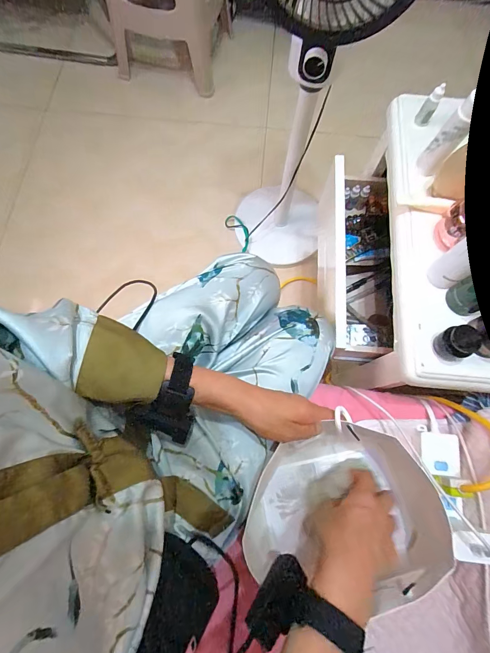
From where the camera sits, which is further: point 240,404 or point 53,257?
point 53,257

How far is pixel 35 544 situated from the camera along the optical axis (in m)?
0.206

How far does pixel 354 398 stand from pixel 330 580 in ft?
0.865

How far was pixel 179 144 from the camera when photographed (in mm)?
1078

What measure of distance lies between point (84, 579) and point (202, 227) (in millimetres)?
917

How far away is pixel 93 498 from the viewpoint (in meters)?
0.264

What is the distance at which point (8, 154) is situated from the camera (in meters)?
1.254

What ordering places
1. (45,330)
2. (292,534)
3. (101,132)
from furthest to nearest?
(101,132) → (292,534) → (45,330)

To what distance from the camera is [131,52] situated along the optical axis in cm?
111.9

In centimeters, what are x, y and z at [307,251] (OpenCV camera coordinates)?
(18.5, -22.3, 94.2)

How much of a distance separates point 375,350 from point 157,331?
1.122 feet

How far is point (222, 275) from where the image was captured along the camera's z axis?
494mm

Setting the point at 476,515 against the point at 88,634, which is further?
the point at 476,515

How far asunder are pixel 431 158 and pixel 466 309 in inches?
8.43

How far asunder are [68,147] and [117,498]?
4.560 feet

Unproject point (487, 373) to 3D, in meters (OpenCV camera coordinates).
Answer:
(0.295, 0.058, 0.388)

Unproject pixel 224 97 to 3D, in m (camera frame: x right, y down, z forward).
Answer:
(-0.070, -0.779, 1.082)

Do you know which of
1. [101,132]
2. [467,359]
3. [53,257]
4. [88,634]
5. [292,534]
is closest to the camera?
[88,634]

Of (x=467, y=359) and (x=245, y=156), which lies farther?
(x=245, y=156)

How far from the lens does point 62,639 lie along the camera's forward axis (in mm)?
192

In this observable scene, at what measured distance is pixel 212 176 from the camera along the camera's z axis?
108.7cm

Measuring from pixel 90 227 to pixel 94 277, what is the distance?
0.578 feet

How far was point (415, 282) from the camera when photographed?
0.475 m
